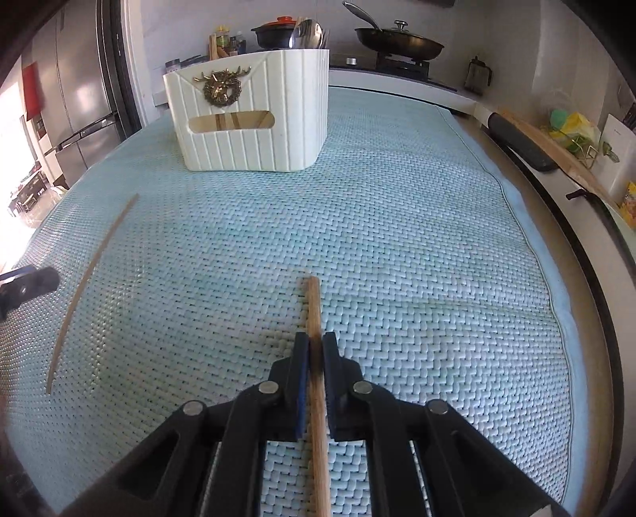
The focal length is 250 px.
distance camera pixel (206, 214)
I need it in centimetres.

19.1 centimetres.

Pixel (206, 214) to pixel (443, 270), how far (centimetres)?

That's roughly 19.5 centimetres.

What's the straight distance from pixel (231, 276) over to pixel (146, 238) (centimetres)?

Estimated: 10.2 centimetres.

When you look at this photo, can you tell me which of the two, pixel (347, 375) or pixel (146, 238), is positioned farther away from the camera that took it?

That would be pixel (146, 238).

How far is pixel (312, 300) located from pixel (262, 229) (centimetres)?

Around 7.3 centimetres, point to point.

Estimate the distance from the camera to pixel (443, 270). I need it in centimetres.

Looks like 15.7 centimetres.

